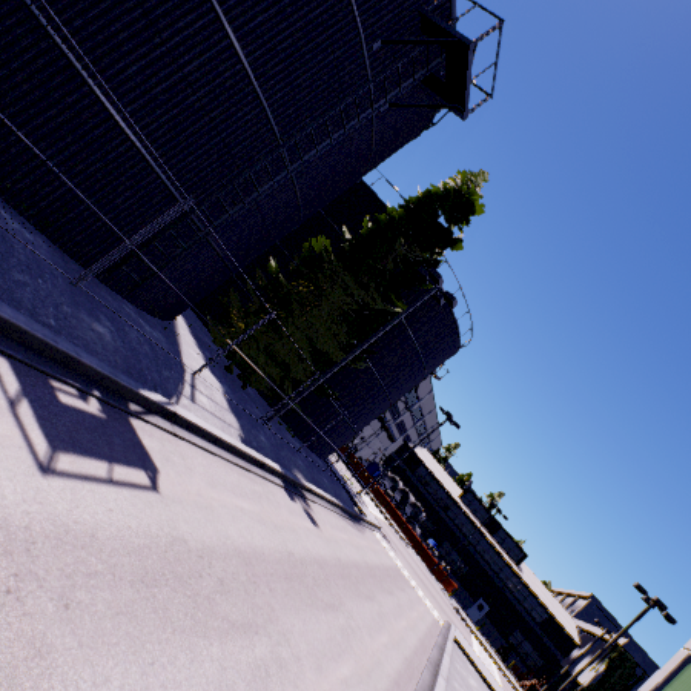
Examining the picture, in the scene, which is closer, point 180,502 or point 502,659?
point 180,502

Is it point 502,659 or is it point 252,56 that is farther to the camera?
point 502,659

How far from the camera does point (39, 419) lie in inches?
232

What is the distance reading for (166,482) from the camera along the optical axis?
7916 mm

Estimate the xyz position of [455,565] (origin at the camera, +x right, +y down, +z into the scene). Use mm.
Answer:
(13534, 27214, 60206)

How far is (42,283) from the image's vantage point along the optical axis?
9249 millimetres

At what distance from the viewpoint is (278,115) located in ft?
41.9

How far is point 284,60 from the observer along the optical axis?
11.9 m

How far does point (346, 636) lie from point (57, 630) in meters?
8.13

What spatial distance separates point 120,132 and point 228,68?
2.84 meters

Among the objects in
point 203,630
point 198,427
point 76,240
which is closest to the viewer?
point 203,630

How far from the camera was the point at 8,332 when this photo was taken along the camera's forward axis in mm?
6527

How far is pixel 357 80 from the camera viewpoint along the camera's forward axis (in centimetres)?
1348

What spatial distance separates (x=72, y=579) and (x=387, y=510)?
179 ft

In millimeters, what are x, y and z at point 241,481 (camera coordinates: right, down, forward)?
(-2525, 3331, 11976)

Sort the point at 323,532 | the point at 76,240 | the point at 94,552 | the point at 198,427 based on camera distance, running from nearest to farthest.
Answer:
1. the point at 94,552
2. the point at 198,427
3. the point at 76,240
4. the point at 323,532

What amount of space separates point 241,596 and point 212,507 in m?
1.96

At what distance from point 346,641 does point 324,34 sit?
45.9 ft

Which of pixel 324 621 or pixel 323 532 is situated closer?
pixel 324 621

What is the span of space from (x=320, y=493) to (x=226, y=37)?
15.9 m

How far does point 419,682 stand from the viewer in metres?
13.3

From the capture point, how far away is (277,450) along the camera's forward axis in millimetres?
20236

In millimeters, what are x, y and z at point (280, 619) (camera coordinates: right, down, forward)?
(-1074, 4530, 8074)
